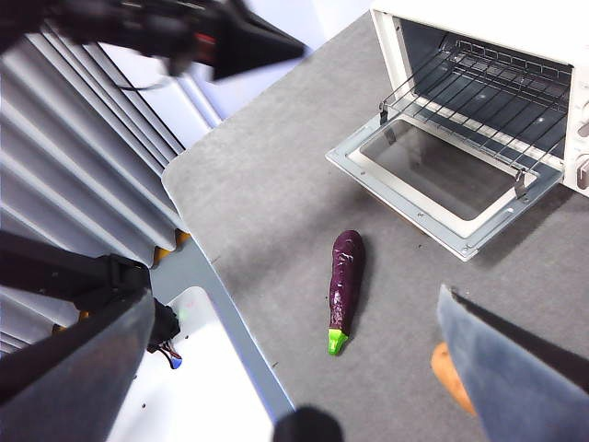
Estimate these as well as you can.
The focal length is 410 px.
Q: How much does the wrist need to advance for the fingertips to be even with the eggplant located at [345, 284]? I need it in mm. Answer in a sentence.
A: Projected onto the approach axis, the distance from the fingertips to the eggplant located at [345, 284] comes to 358 mm.
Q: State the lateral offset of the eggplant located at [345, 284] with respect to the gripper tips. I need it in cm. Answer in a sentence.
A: The lateral move that lines the hand up with the eggplant located at [345, 284] is 5.6 cm to the right.
